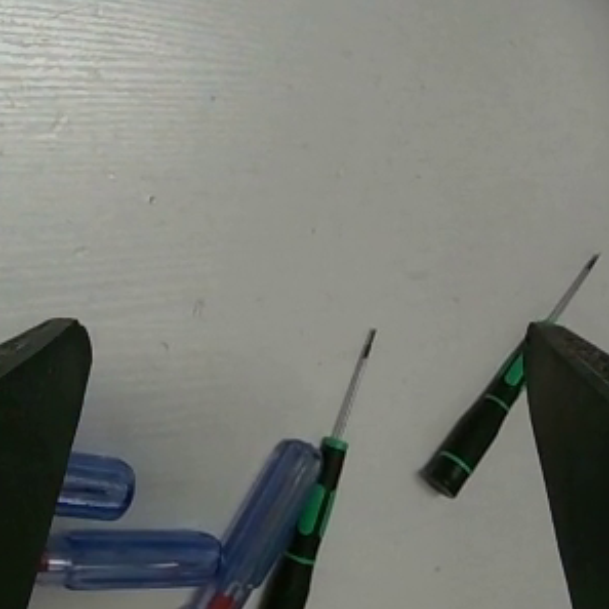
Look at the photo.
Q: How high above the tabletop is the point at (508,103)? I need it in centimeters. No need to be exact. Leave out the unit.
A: 0
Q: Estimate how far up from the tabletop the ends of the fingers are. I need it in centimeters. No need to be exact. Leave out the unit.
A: 16
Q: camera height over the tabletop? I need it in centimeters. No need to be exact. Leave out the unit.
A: 29
